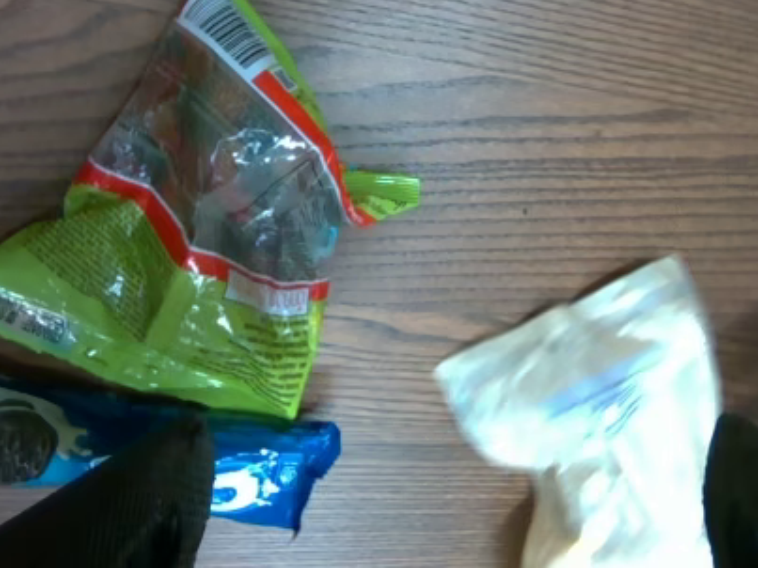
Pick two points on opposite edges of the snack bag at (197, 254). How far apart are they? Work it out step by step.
Actual size ≈ 14.4 cm
Opposite edges: (101, 376), (315, 106)
Size in the image = √((315 − 101)² + (376 − 106)²) = 345 px
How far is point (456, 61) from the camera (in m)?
0.284
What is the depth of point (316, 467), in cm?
27.6
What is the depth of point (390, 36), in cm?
27.4
